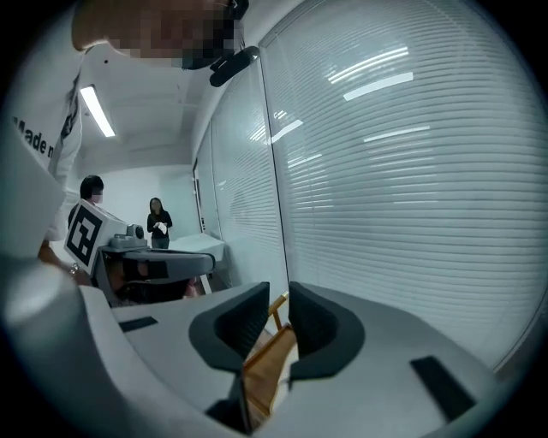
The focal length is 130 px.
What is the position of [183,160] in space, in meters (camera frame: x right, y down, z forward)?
(-2.348, -1.475, 2.655)

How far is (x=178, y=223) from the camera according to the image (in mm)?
2608

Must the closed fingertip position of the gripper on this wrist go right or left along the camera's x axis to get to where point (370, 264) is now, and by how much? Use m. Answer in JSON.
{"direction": "right", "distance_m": 0.308}

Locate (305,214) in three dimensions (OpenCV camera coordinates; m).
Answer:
(0.114, -0.020, 0.526)

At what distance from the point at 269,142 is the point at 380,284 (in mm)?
754

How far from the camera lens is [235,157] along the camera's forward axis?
0.901 m

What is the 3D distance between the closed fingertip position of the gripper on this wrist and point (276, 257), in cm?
64.5

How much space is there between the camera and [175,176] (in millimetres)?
2542

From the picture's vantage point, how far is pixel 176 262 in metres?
0.109

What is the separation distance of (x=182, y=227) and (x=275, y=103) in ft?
10.485

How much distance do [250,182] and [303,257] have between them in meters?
0.545

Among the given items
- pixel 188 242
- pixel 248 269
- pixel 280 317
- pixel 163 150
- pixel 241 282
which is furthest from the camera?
pixel 163 150

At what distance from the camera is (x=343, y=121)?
0.332 metres

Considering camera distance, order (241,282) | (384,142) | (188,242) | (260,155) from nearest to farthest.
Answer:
1. (384,142)
2. (260,155)
3. (241,282)
4. (188,242)

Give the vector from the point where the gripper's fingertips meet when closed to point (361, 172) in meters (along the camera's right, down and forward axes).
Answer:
(0.259, -0.194, 0.228)

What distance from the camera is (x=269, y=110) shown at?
0.556m

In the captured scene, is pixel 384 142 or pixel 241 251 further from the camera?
pixel 241 251

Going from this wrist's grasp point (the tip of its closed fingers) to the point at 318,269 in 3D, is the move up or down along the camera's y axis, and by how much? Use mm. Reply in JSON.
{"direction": "down", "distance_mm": 165}

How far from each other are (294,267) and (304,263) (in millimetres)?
79

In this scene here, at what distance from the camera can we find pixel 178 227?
102.65 inches

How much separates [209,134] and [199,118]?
107.7 cm

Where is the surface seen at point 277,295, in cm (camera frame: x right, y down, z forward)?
(0.2, 51.7, 80.0)

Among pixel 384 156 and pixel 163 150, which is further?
pixel 163 150

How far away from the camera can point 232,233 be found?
1168 millimetres

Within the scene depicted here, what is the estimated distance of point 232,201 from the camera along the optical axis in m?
1.042

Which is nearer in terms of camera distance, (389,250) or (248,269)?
(389,250)

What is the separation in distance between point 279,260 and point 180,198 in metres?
3.098
